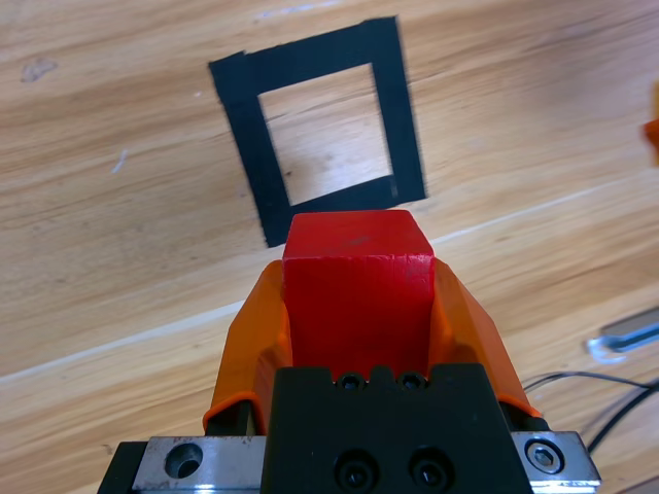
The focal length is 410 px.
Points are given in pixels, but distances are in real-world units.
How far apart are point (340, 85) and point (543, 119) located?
0.425ft

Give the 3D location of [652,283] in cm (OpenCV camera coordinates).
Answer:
(24.7, 2.6, 30.6)

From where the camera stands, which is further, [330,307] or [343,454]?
[330,307]

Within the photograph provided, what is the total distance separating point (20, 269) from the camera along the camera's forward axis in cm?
21.4

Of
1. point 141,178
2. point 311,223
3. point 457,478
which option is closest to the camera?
point 457,478

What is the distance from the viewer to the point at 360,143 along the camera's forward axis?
0.230 metres

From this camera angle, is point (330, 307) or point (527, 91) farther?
point (527, 91)

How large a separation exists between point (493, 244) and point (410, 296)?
17.8 cm

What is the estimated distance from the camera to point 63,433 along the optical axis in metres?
0.247

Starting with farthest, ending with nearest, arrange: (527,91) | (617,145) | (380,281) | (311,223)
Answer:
(617,145), (527,91), (311,223), (380,281)

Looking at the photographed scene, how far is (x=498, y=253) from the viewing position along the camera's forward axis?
0.271 metres

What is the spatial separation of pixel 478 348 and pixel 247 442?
5.6 centimetres

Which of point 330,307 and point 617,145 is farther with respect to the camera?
point 617,145

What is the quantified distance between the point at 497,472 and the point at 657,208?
1.023 ft

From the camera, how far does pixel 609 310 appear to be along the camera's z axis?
30.6 centimetres

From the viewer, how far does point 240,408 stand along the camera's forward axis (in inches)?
3.45

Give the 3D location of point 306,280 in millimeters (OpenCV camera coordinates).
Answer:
(-6, 8, 111)

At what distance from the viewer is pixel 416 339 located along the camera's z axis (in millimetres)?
118

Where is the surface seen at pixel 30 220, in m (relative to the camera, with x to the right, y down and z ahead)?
(-0.155, -0.015, 0.208)

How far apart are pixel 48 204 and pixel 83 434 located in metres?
0.146

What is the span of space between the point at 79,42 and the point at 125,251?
0.104 m

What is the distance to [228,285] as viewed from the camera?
0.239 meters

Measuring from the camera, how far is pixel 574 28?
0.768ft
